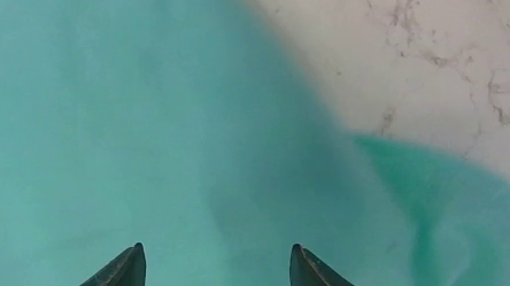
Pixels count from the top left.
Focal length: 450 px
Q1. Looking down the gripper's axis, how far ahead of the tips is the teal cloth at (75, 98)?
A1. I'd say 9.7 centimetres.

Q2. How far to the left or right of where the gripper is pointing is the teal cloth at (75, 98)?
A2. 6.9 centimetres left, roughly.

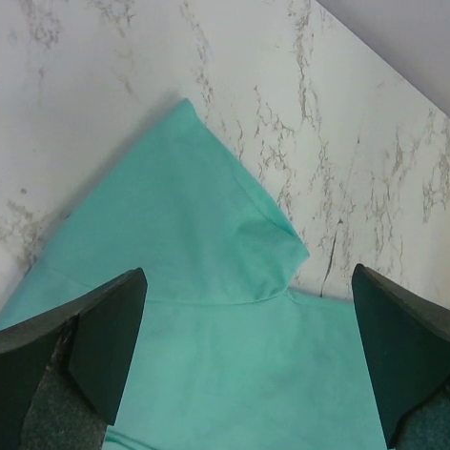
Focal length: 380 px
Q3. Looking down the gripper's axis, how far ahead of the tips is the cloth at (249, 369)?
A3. I'd say 3.2 centimetres.

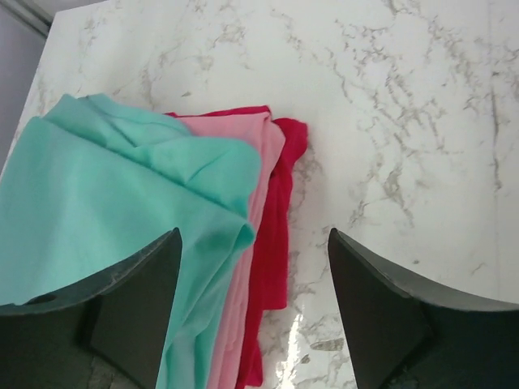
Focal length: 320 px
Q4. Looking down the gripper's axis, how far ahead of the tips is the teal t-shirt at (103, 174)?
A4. I'd say 7.8 centimetres.

